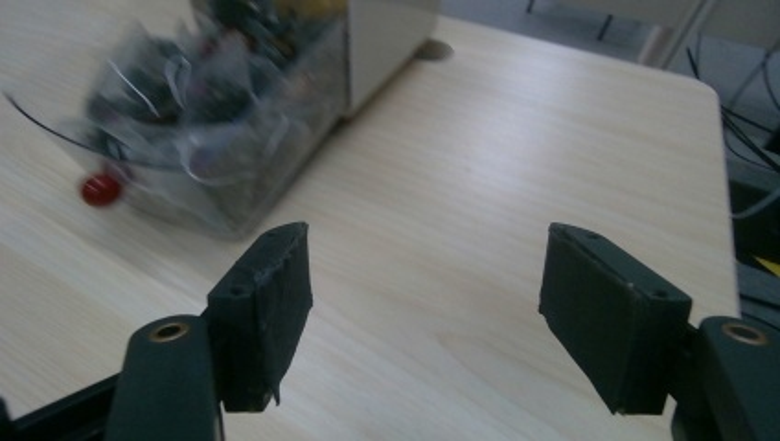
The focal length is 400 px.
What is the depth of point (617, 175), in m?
0.266
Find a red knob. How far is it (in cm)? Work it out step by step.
Position in the image: (102, 188)
Opposite edges: (91, 176), (108, 202)
Apparent span = sqrt((108 - 91)^2 + (202 - 176)^2) = 31 px
Actual span: about 1.4 cm
Depth = focal length * actual span / apparent span = 400 * 1.4 / 31 = 18.1 cm
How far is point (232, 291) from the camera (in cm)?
7.0
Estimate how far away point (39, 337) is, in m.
0.176
